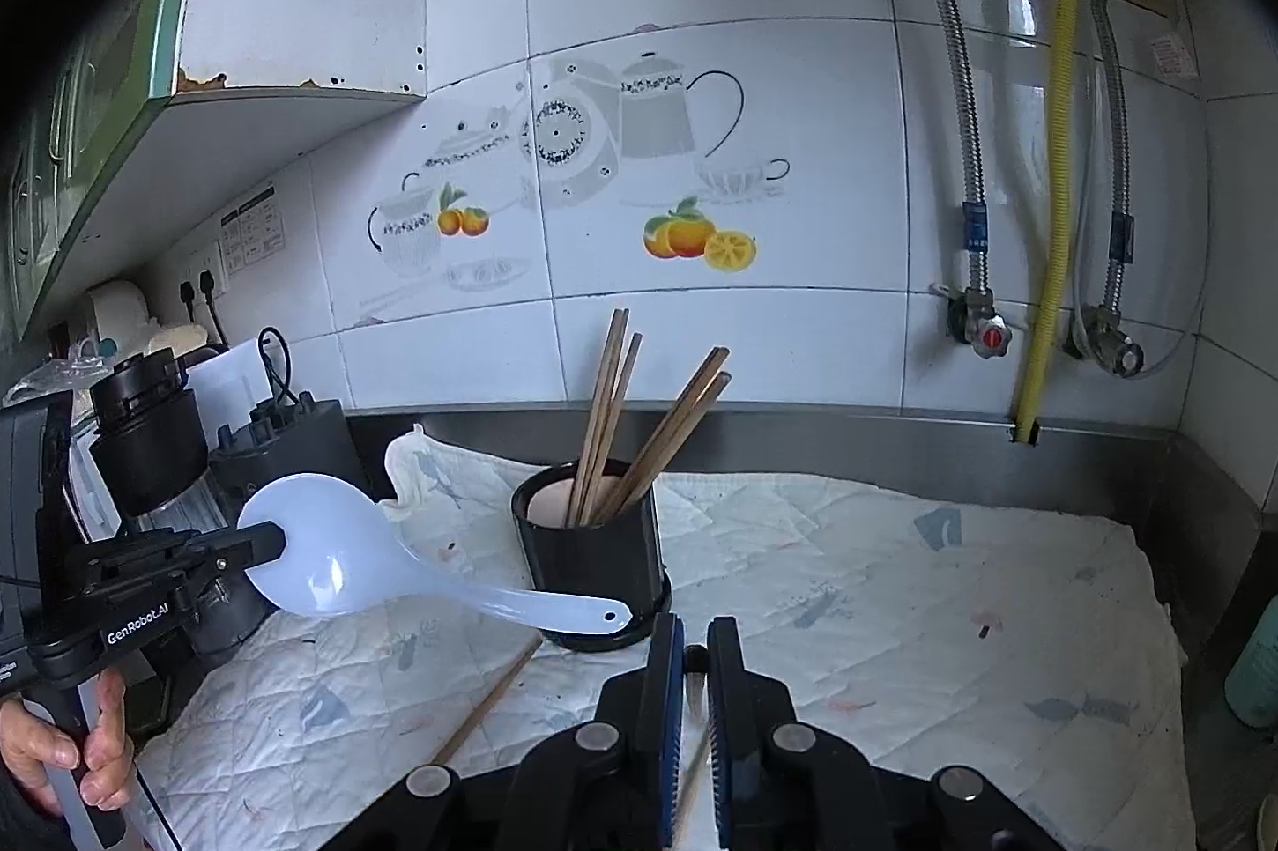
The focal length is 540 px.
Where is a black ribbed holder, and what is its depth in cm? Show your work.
Pixel: (615, 559)
Edges: (530, 571), (659, 539)
Size in the image = √((659 − 530)² + (571 − 539)²) = 133 px
Physical size ≈ 9.4 cm
Distance from the camera = focal length × physical size ÷ size in the image = 540 × 9.4 ÷ 133 = 38.2 cm
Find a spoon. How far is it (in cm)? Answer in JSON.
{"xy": [345, 559], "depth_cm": 21.4}
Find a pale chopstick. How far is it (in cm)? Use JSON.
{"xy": [620, 316], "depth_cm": 41.1}
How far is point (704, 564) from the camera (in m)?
0.467
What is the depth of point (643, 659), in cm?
37.1
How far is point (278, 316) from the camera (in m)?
0.566
